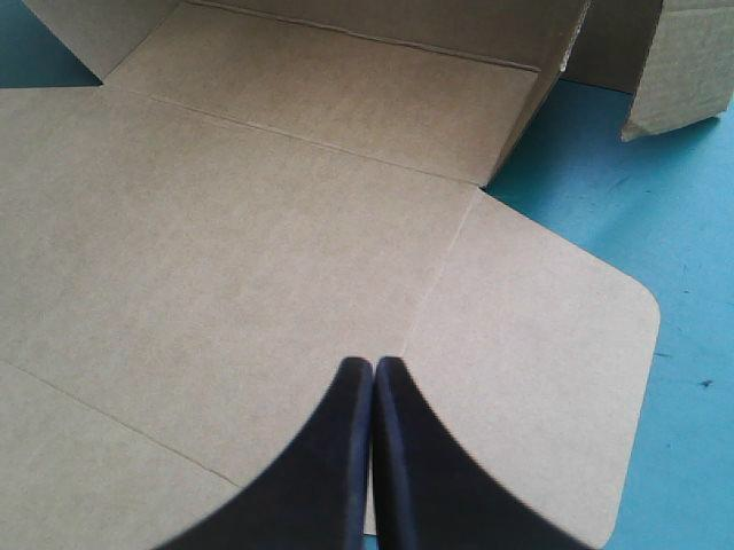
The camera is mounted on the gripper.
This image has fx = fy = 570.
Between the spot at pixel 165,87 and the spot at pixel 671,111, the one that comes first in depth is the spot at pixel 671,111.
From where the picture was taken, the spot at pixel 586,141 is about 313 millimetres away.
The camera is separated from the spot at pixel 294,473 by 76 millimetres.
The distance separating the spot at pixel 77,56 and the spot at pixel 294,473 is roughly 381 millimetres.
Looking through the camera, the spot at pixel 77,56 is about 374 millimetres away.
